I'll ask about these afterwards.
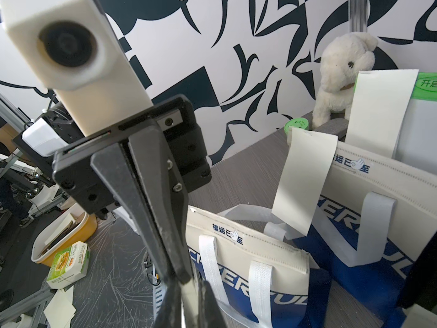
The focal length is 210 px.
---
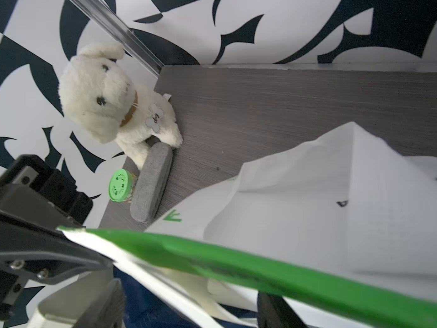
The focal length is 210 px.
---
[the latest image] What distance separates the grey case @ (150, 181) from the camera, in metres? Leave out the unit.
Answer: 0.419
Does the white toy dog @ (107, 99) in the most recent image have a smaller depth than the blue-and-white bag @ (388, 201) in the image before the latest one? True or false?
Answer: False.
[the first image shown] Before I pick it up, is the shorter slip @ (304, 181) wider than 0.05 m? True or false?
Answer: True.
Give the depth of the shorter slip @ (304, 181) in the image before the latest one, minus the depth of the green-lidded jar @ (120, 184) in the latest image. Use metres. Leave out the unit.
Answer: -0.143
